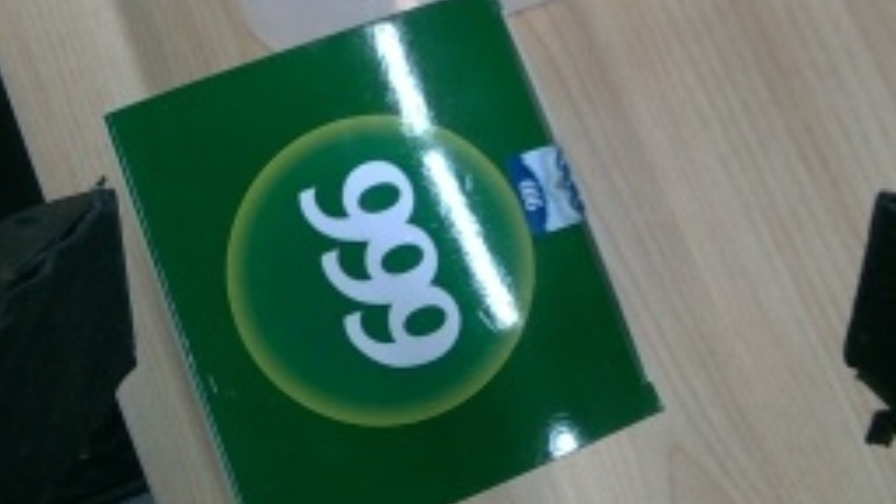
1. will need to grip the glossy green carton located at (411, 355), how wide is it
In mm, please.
73 millimetres
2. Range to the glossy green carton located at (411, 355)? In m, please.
0.13 metres
